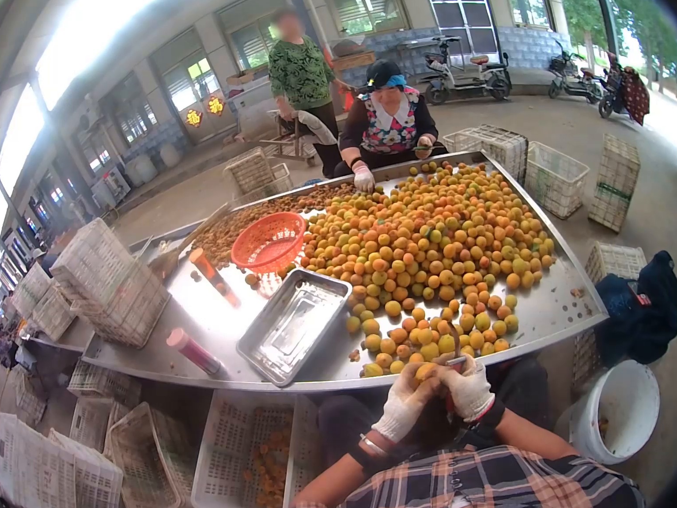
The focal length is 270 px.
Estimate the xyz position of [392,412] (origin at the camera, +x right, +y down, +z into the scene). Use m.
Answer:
(0.090, 0.254, 0.375)

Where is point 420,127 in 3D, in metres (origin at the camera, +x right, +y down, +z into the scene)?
(0.432, -0.649, 1.247)

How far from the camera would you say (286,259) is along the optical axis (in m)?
0.967

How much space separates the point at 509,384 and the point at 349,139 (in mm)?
1187

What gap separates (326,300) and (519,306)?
0.573 meters

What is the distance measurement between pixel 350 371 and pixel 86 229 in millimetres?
1139

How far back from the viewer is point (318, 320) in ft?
2.535

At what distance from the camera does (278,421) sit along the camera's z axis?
92.6 cm

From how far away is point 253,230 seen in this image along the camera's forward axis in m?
1.194

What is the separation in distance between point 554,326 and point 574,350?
40.9 centimetres

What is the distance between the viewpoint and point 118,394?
972mm

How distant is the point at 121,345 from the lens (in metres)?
0.976

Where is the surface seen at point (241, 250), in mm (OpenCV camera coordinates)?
(-422, -15, 1127)

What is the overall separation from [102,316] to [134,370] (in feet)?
0.878

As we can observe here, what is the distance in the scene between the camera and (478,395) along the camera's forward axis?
32.7cm

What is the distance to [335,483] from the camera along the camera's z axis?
0.306m

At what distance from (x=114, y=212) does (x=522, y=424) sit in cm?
609.7

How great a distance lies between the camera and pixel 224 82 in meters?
3.240
